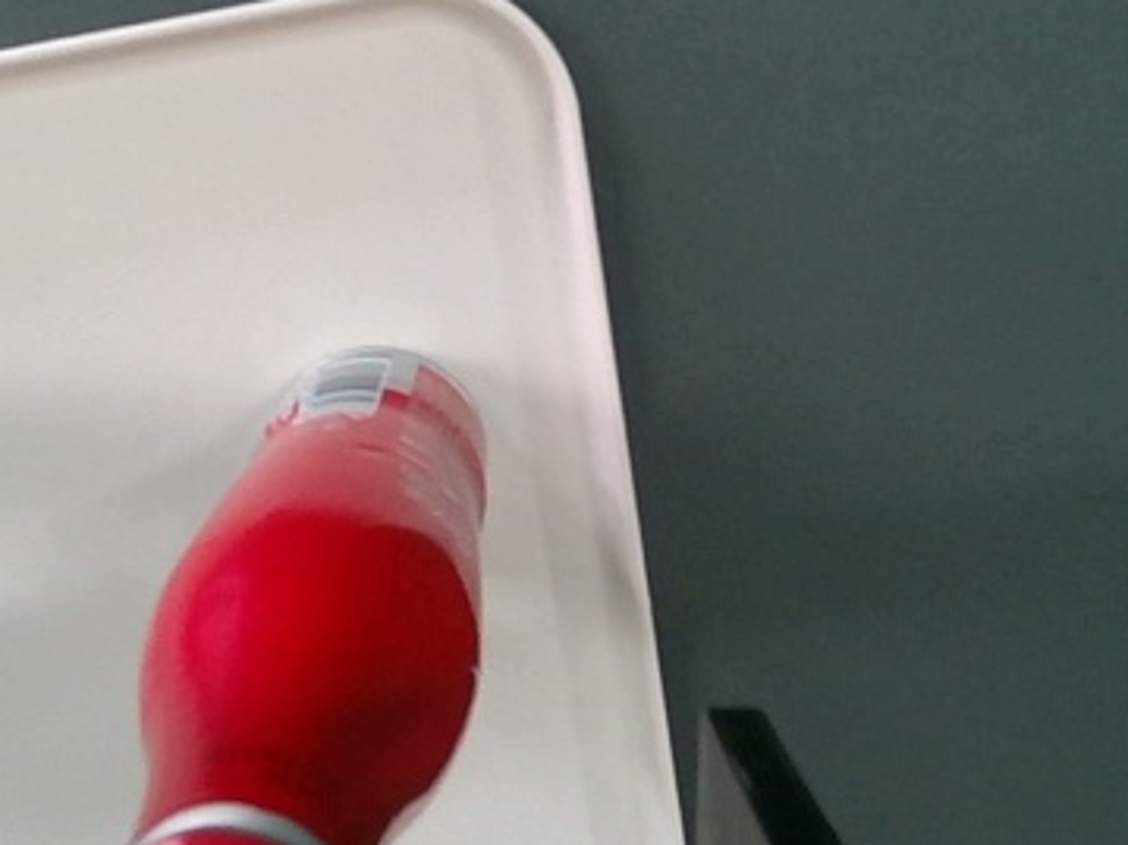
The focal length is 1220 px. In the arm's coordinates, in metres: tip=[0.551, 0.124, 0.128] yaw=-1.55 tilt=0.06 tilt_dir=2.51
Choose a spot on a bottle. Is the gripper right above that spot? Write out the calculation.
Bottle: at (312, 636)
Going straight down, the gripper lands at: (330, 731)
Offset right in the picture ≈ -0.001 m
Offset up in the picture ≈ 0.017 m
Picture right, in the arm's axes = (cos(yaw), sin(yaw)) = (cos(-1.55), sin(-1.55)) = (0.021, -1.000)
Picture up, in the arm's axes = (-sin(yaw), cos(yaw)) = (1.000, 0.021)
Move = offset right × picture right + offset up × picture up = -0.001 × (0.021, -1.000) + 0.017 × (1.000, 0.021) = (0.017, 0.001) m
Target = tip + move = (0.551, 0.124) + (0.017, 0.001) = (0.568, 0.125) m
Distance to move = √(0.017² + 0.001²) = 0.017 m
Lined up (within 0.02 m)? 0.017 < 0.02, so yes
